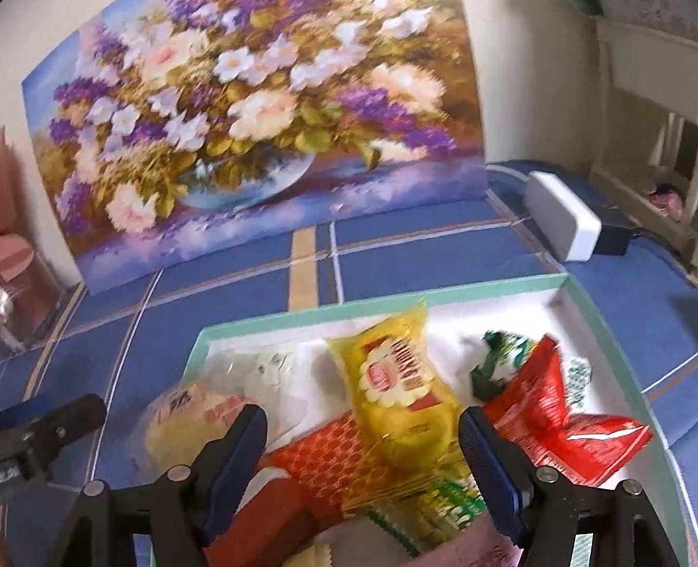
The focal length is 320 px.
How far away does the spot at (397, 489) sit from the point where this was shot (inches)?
5.2

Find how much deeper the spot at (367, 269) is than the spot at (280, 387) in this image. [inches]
3.8

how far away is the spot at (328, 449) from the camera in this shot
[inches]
6.4

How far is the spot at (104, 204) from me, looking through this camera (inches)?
12.9

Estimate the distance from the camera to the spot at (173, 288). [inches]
13.6

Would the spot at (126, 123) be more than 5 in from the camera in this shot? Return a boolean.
True

